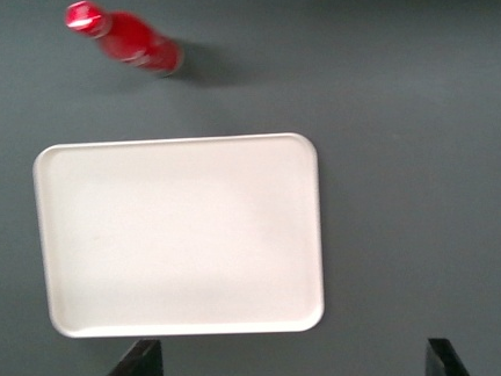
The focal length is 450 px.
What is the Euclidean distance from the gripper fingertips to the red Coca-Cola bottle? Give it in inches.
16.2 inches.
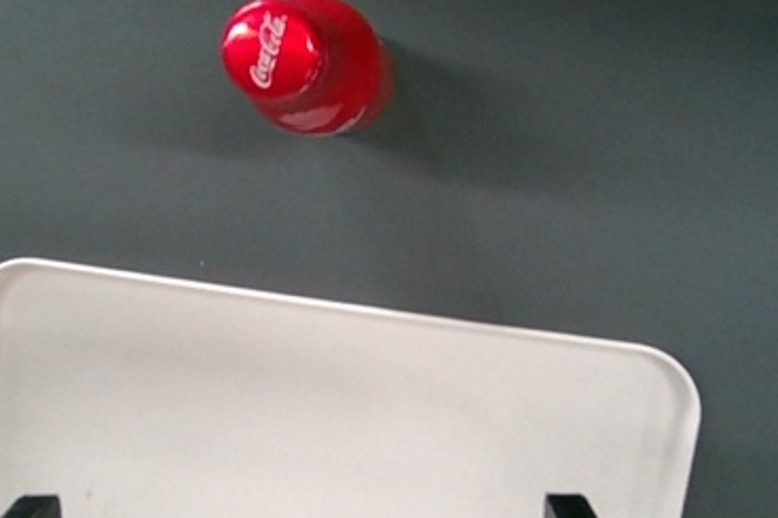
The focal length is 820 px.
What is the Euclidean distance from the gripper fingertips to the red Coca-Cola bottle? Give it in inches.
4.9 inches.
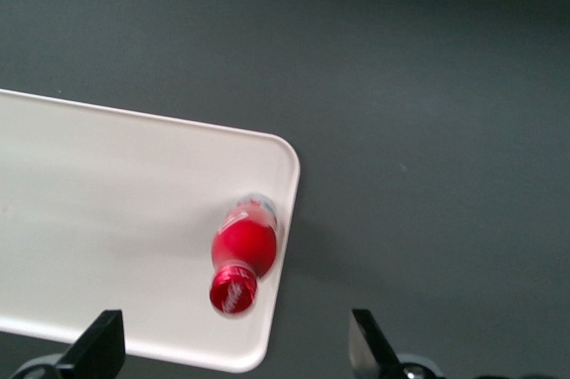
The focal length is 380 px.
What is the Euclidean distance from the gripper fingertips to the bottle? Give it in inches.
4.8 inches.
